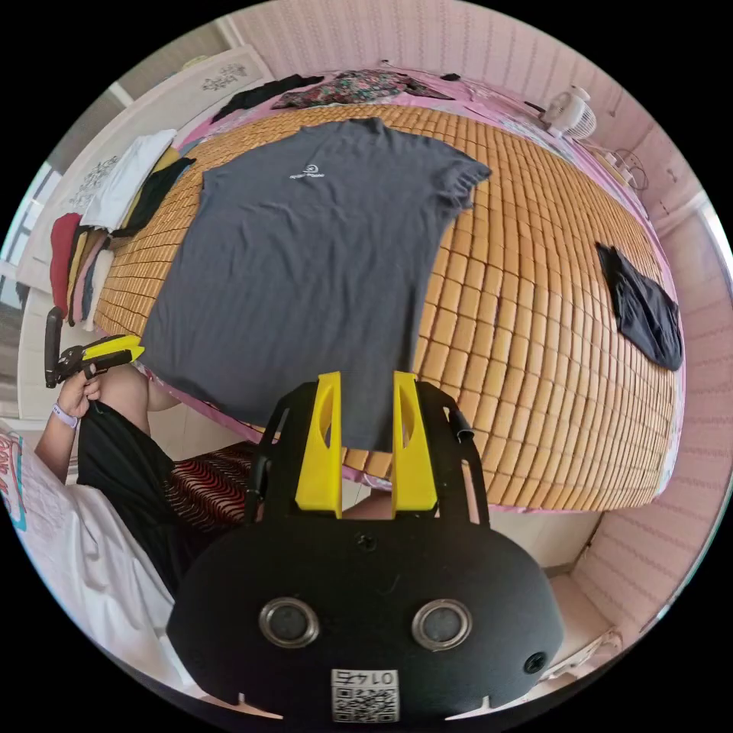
Q: Which would the camera see as farther away: the point at x=491, y=221 or the point at x=265, y=208? Tell me briefly.
A: The point at x=265, y=208.
Q: how far away is the point at x=247, y=366 from the camera in this shot
Tell me briefly.
A: I'd estimate 0.223 meters.
Q: Checking: how far is the point at x=241, y=225 from the point at x=247, y=366? Tell me briefly.
A: approx 0.226 meters
Q: Give me the range from the camera to the point at x=194, y=307. Tell me briefly.
A: 0.245 meters from the camera.
Q: depth from camera for the point at x=219, y=234
Tell me briefly.
A: 0.254 meters, roughly.
Q: How far is the point at x=219, y=234 away from the point at x=195, y=259? Tell me briefly.
A: 0.057 meters or so.
Q: What depth does the camera see the point at x=195, y=259 at? Tell me briefly.
A: The point at x=195, y=259 sits about 0.255 meters away.
Q: What depth would a depth sensor at the camera report for the point at x=241, y=225? Tell me briefly.
A: Maybe 0.250 meters.
